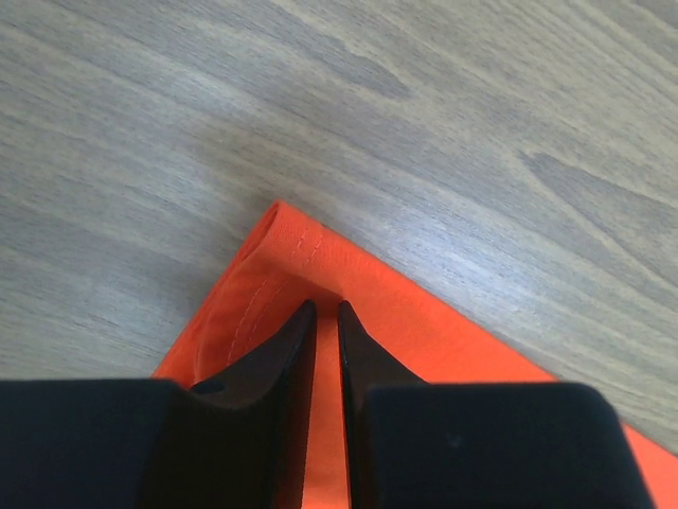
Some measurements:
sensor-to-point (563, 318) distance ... 0.179m.
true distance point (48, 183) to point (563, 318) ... 0.200m.
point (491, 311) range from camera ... 0.170m.
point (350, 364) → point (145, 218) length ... 0.088m.
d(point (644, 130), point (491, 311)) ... 0.095m.
